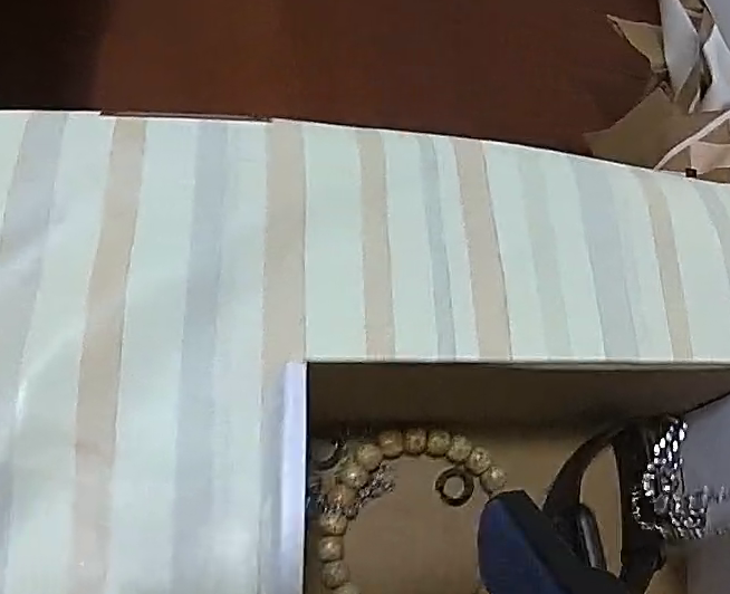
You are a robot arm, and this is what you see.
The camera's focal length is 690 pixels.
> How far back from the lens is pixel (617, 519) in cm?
About 24.6 centimetres.
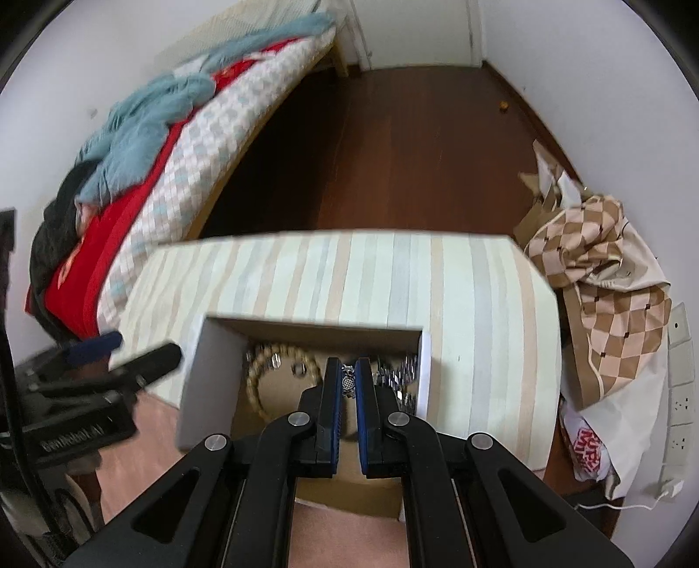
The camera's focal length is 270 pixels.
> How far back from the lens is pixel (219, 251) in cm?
About 32.9 centimetres.
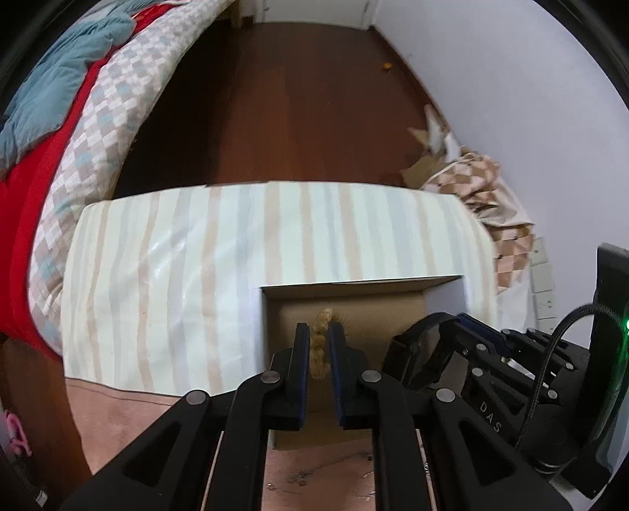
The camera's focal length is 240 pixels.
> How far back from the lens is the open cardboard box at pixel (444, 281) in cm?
About 21.3 centimetres.
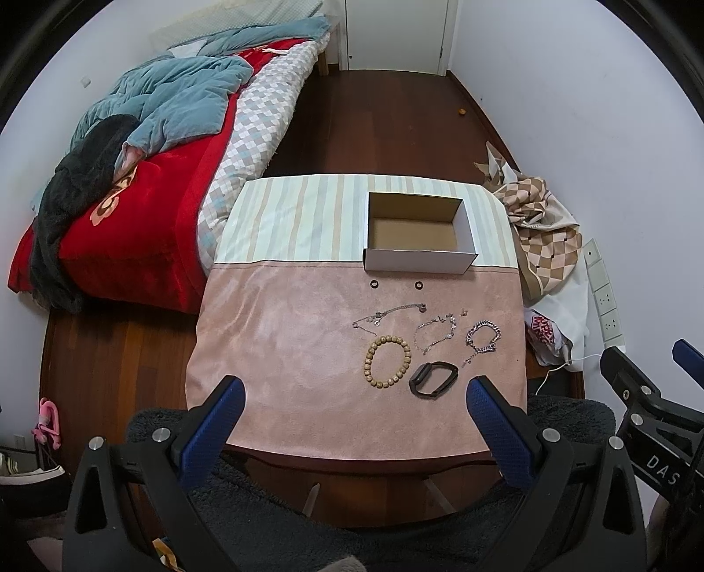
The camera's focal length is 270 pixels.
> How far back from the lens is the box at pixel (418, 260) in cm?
About 41.4 centimetres.
